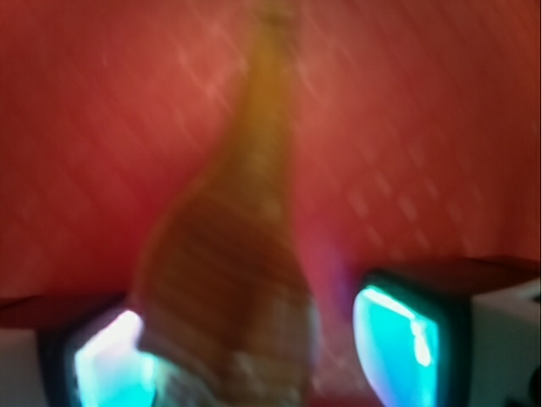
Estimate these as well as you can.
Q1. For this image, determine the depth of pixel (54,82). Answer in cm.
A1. 5.6 cm

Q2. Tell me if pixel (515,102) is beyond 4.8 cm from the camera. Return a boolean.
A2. true

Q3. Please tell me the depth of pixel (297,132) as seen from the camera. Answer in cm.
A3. 6.0 cm

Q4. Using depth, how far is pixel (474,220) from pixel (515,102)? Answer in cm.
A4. 3.0 cm

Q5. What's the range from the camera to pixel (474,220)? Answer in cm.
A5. 6.4 cm

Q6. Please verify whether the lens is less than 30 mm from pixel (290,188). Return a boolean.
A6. false

